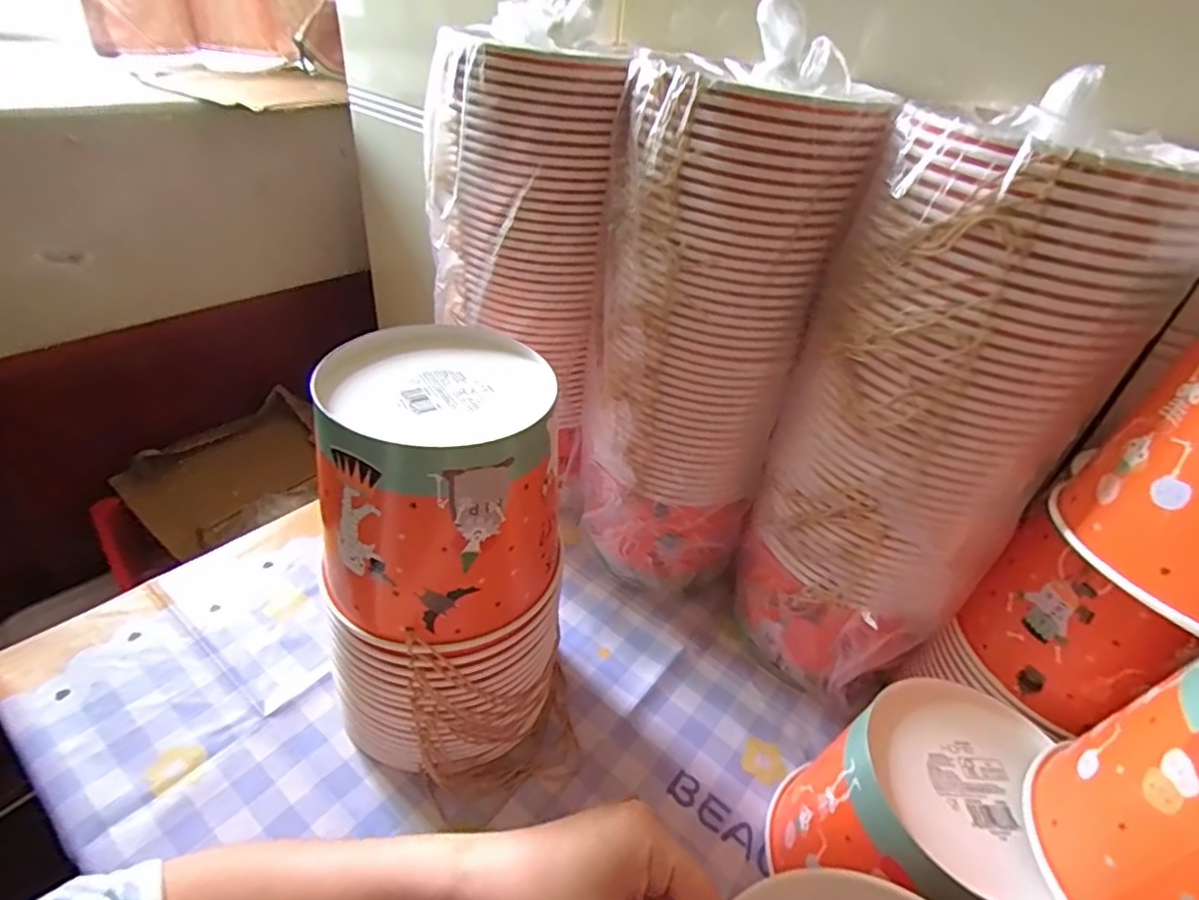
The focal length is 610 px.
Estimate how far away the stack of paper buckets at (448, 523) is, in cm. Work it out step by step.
Edge pixels: (431, 323), (440, 778)
Actual span ~ 30.7 cm
Apparent span = sqrt((440 - 431)**2 + (778 - 323)**2) = 455 px
Distance = focal length * actual span / apparent span = 610 * 30.7 / 455 = 41.2 cm
